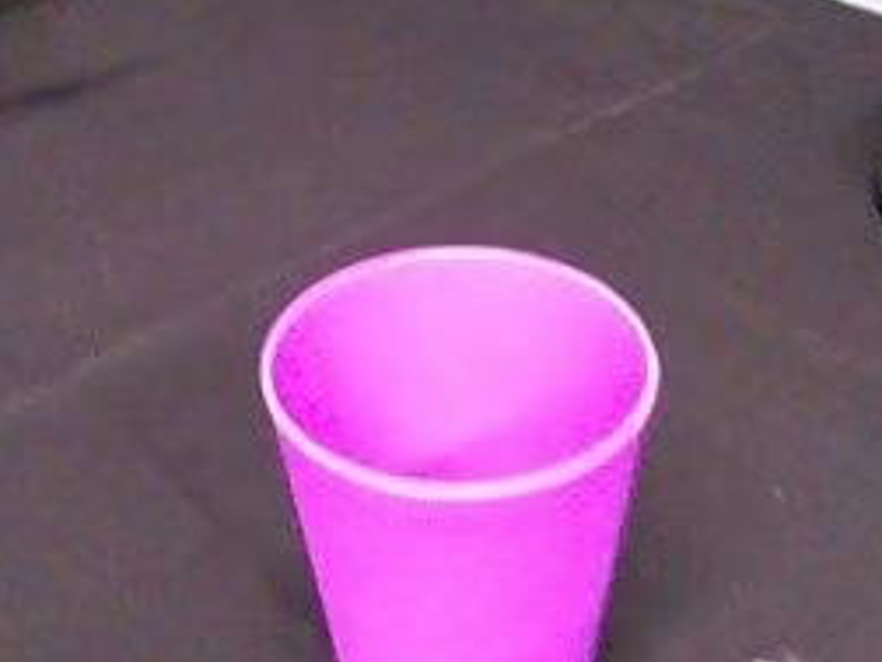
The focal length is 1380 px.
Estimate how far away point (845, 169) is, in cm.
42.1
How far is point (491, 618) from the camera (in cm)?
21.3
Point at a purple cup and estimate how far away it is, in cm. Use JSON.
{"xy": [460, 397], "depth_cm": 25.9}
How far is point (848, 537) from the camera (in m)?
0.294
